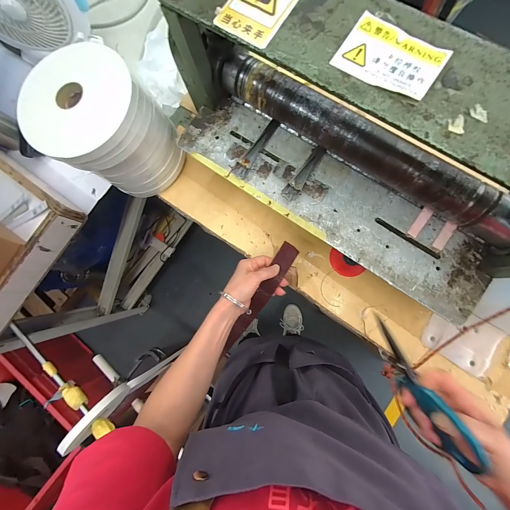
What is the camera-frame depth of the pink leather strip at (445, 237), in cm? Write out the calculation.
Edge pixels: (453, 224), (436, 251)
Physical span parallel to the image plane ≈ 4.7 cm
Span in pixels = √((453 − 436)² + (251 − 224)²) = 32 px
Focal length ≈ 240 px
Depth = focal length × physical span ÷ span in pixels = 240 × 4.7 ÷ 32 = 35.2 cm
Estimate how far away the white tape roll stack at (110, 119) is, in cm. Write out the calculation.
Edge pixels: (46, 56), (155, 195)
Physical span parallel to the image plane ≈ 29.9 cm
Span in pixels = √((155 − 46)² + (195 − 56)²) = 177 px
Depth = focal length × physical span ÷ span in pixels = 240 × 29.9 ÷ 177 = 40.5 cm
